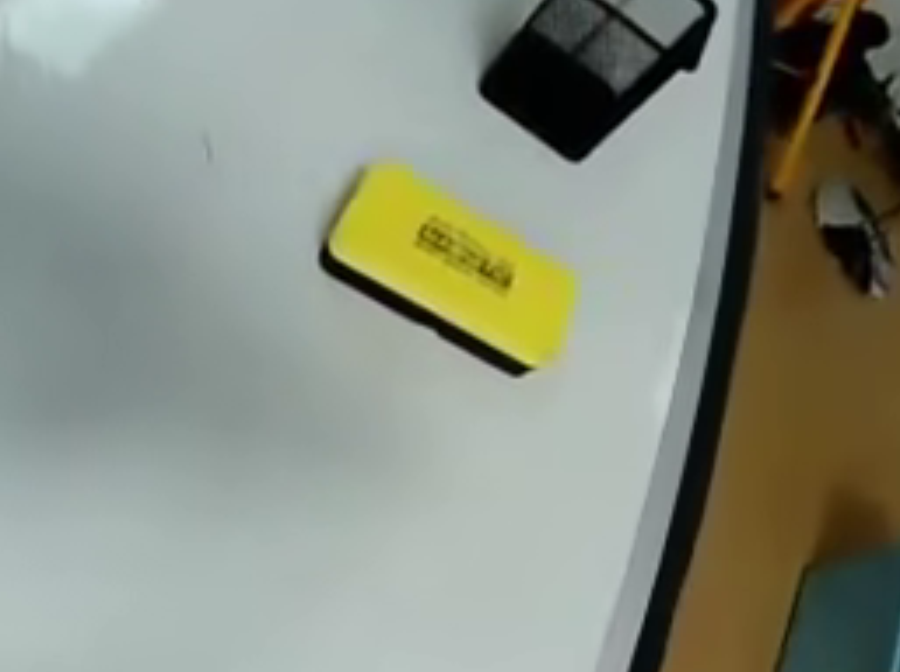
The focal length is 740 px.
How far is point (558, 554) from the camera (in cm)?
31.7
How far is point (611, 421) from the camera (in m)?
0.348
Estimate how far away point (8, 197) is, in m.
0.267
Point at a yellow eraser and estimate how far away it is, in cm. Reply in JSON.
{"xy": [432, 260], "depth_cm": 30.5}
